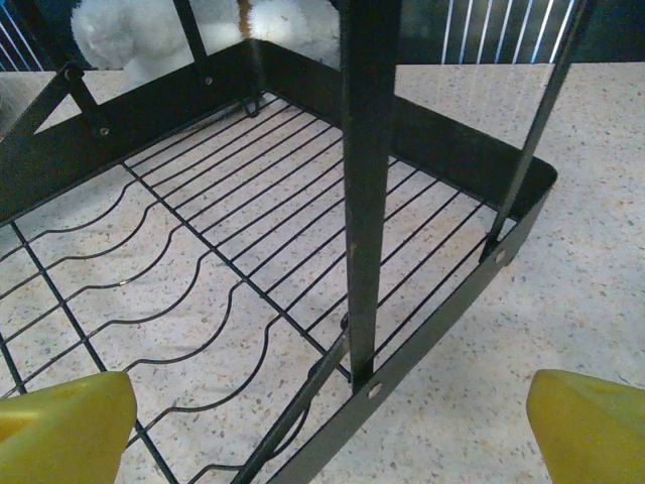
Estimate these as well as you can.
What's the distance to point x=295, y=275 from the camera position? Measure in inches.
The camera sees point x=295, y=275 at a depth of 10.5 in.
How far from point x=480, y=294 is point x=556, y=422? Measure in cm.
The vector from point x=556, y=422 to point x=480, y=294 has a length of 17.1 cm.
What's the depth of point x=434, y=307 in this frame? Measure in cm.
The distance between the lens and point x=434, y=307 is 24.4 cm.
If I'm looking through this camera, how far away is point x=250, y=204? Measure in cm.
Seen from the camera, point x=250, y=204 lies at a depth of 31.4 cm.
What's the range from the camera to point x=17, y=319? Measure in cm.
From the viewpoint of this photo, point x=17, y=319 is 26.5 cm away.
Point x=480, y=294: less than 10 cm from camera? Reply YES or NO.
NO
